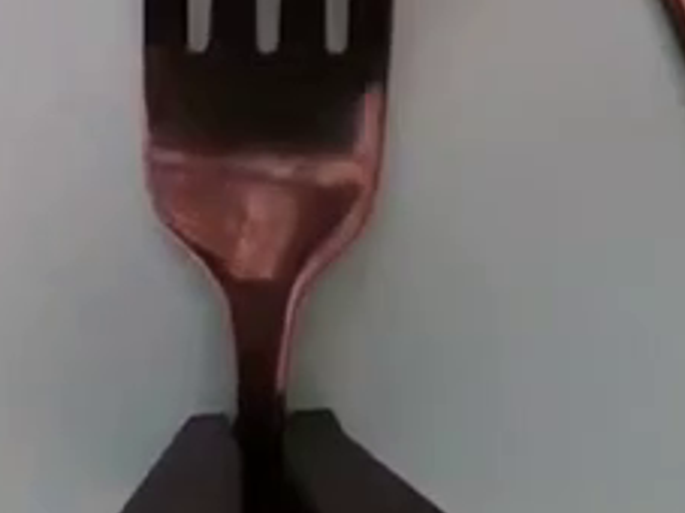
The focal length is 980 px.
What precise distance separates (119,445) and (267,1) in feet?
0.164

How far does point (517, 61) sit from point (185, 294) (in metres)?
0.042

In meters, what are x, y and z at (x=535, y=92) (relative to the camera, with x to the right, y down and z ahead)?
(0.019, -0.017, 0.107)

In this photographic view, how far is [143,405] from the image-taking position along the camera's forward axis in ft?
0.344

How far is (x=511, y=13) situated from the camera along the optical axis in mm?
106

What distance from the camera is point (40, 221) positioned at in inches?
3.99

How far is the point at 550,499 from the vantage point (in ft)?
0.367

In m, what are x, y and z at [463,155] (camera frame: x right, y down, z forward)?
(0.012, -0.010, 0.107)

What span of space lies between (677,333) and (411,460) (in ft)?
0.102

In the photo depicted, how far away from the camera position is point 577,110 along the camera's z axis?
10.8 centimetres

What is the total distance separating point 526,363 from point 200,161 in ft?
0.135

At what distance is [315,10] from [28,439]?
0.055m

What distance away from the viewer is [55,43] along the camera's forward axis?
0.327ft

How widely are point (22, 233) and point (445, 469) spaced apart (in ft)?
0.173

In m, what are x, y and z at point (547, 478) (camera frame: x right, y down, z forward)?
(0.022, 0.024, 0.111)

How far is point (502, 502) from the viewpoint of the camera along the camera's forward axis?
0.365ft

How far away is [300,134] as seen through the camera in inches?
3.98

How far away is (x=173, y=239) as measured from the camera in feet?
0.339
